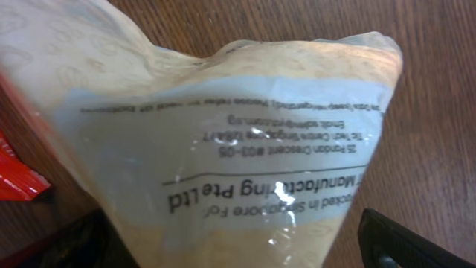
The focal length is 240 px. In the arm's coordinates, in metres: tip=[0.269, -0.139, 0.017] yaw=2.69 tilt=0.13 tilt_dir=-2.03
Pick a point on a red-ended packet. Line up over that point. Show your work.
Red-ended packet: at (24, 183)
Spot straight below the gripper: (235, 184)
Offset right in the picture ≈ -0.092 m
Offset up in the picture ≈ 0.010 m
Picture right, in the arm's axes = (cos(yaw), sin(yaw)) = (cos(2.69), sin(2.69)) = (-0.900, 0.436)
Picture up, in the arm's axes = (-sin(yaw), cos(yaw)) = (-0.436, -0.900)
Move = offset right × picture right + offset up × picture up = -0.092 × (-0.900, 0.436) + 0.010 × (-0.436, -0.900) = (0.078, -0.049) m
New position = tip + move = (0.269, -0.139) + (0.078, -0.049) = (0.347, -0.188) m
Distance to move = √(0.078² + (-0.049)²) = 0.092 m
Already lined up (within 0.02 m)? 0.092 ≥ 0.02, so no
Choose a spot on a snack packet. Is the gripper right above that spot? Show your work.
Snack packet: at (216, 146)
Spot straight below the gripper: (235, 184)
Offset right in the picture ≈ -0.003 m
Offset up in the picture ≈ 0.047 m
Picture right, in the arm's axes = (cos(yaw), sin(yaw)) = (cos(2.69), sin(2.69)) = (-0.900, 0.436)
Picture up, in the arm's axes = (-sin(yaw), cos(yaw)) = (-0.436, -0.900)
Move = offset right × picture right + offset up × picture up = -0.003 × (-0.900, 0.436) + 0.047 × (-0.436, -0.900) = (-0.018, -0.044) m
New position = tip + move = (0.269, -0.139) + (-0.018, -0.044) = (0.251, -0.183) m
Distance to move = √((-0.018)² + (-0.044)²) = 0.048 m
Lined up (within 0.02 m)? 0.048 ≥ 0.02, so no
